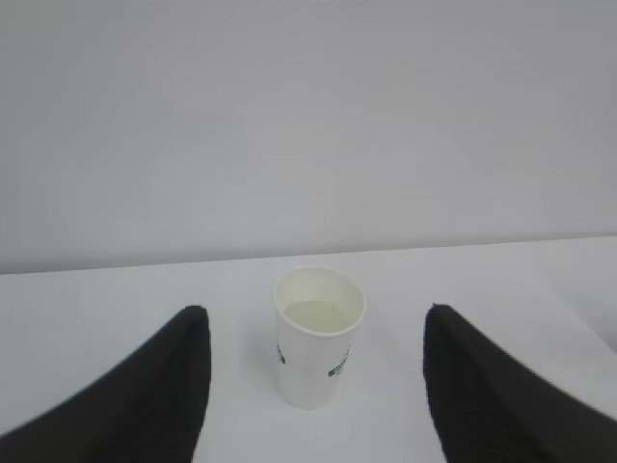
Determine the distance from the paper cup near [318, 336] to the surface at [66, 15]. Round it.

Straight line: 38 centimeters.

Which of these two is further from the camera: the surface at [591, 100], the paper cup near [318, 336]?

That would be the surface at [591, 100].

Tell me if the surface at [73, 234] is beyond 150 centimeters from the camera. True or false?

False.

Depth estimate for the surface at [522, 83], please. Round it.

60 centimeters.

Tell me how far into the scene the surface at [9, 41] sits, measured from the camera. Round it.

Close to 46 centimeters.

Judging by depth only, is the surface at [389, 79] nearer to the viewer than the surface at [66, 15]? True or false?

False.

